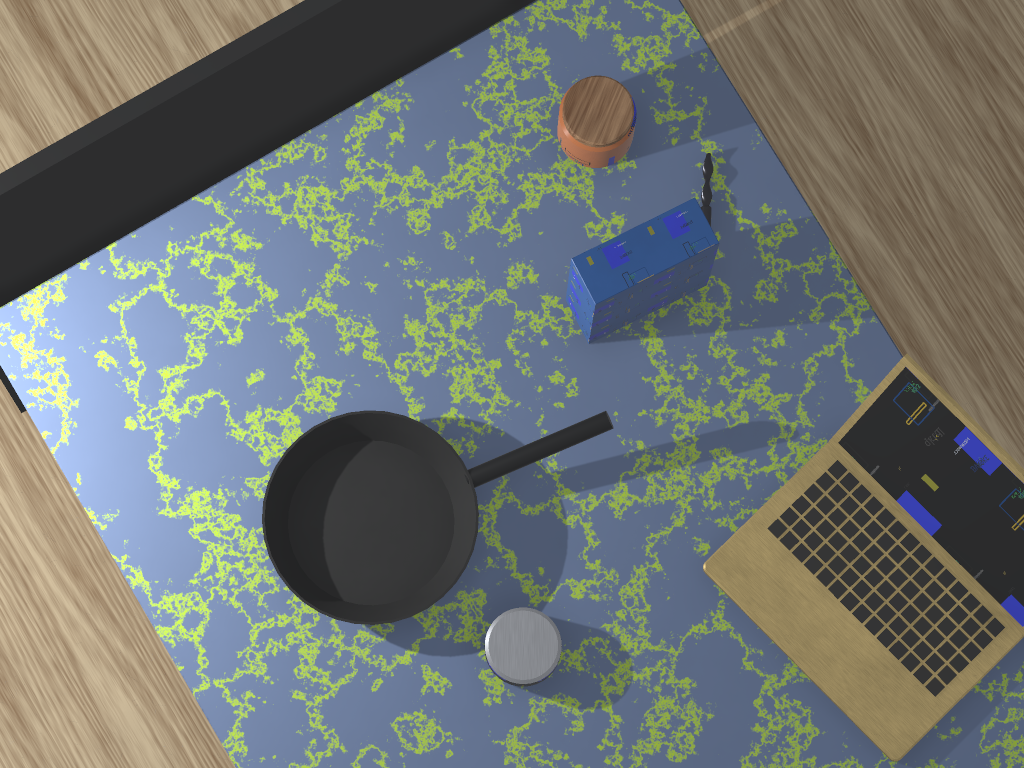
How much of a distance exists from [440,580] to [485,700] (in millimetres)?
142

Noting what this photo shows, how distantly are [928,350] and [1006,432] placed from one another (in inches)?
5.71

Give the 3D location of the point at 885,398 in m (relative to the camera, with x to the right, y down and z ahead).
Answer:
(0.409, 0.016, 4.330)

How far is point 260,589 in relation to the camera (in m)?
4.398

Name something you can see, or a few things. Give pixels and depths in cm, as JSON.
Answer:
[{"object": "laptop", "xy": [890, 560], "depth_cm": 440.1}, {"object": "jar", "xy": [596, 121], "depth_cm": 439.6}]

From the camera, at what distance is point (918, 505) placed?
438.6 cm

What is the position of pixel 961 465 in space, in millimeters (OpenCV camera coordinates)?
(490, 89, 4308)

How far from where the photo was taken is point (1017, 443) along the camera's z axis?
16.604 feet

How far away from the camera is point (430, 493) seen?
173.87 inches

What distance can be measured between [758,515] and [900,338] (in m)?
0.741

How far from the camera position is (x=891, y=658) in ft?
14.375

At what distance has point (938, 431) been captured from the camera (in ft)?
14.119

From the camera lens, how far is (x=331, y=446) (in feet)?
14.497

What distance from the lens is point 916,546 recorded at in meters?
4.405

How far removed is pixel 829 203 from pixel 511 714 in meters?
1.037
